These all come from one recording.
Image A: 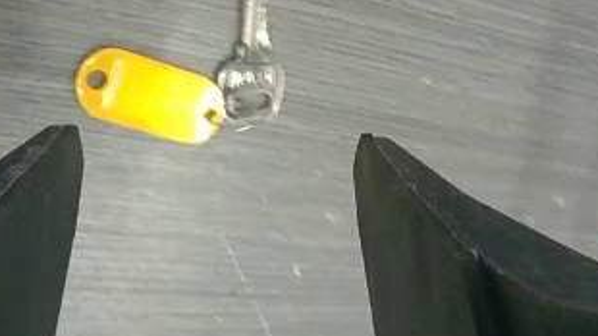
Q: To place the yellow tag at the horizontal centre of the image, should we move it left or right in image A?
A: right
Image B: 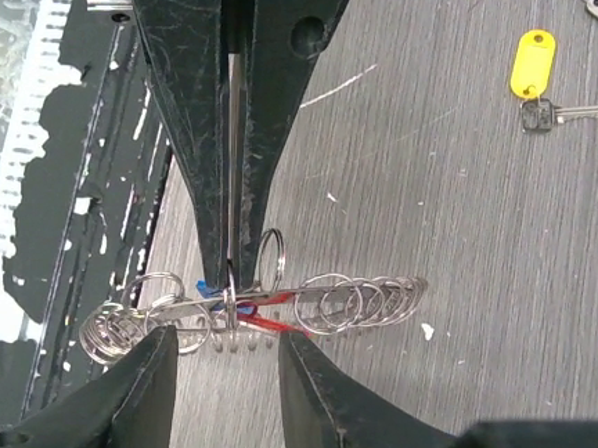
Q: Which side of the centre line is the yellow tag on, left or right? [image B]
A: right
